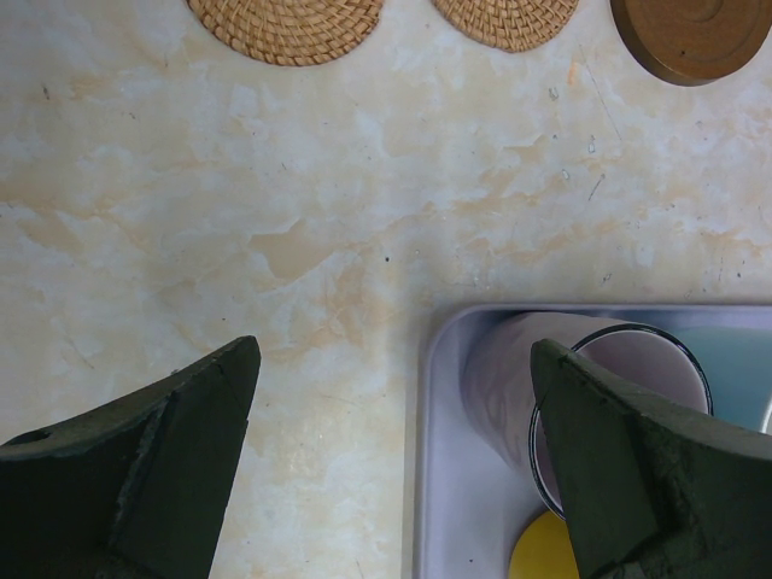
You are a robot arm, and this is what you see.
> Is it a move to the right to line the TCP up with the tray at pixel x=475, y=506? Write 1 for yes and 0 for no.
1
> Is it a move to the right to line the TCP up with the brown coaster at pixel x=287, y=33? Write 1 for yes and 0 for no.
0
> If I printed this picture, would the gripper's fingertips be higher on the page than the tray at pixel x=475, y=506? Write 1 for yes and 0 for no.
1.
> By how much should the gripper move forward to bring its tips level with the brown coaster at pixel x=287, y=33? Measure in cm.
I'd say 17.0 centimetres.
